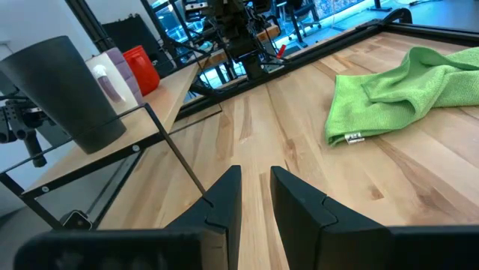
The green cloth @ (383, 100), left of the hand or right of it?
right
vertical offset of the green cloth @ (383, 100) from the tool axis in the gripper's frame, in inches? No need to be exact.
down: 1 inch
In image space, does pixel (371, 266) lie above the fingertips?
no
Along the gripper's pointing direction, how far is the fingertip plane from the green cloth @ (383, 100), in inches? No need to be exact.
10 inches
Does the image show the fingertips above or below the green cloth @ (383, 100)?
below
